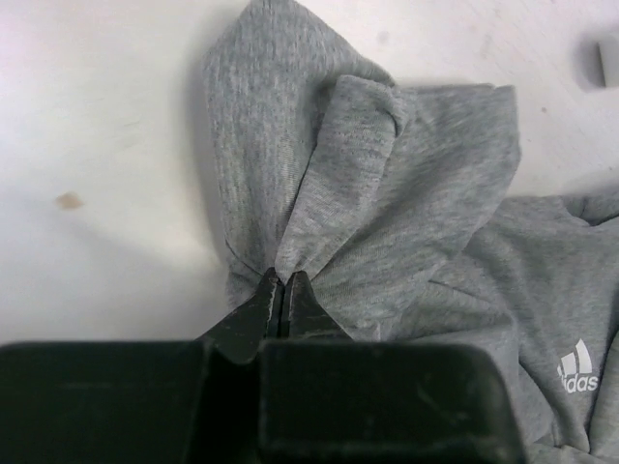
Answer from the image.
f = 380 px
**Question:** Which object, pixel (576, 360) or pixel (191, 323), has more distance to the camera?
**Answer:** pixel (576, 360)

**Question:** depth from camera for pixel (267, 17)
**Answer:** 5.9 inches

**Question:** Using depth, how far is pixel (74, 319) from pixel (576, 360)?
**Answer:** 11.5 inches

**Question:** What is the true 3D distance from pixel (497, 32) to pixel (267, 17)?
**Answer:** 5.8 inches

**Question:** Give me the depth of pixel (497, 32).
**Answer:** 8.6 inches

**Question:** the depth at pixel (91, 325)?
**Answer:** 5.7 inches

**Question:** How far back is pixel (417, 251) relative to pixel (74, 319), as seen by the camera?
**Answer:** 1.0 inches

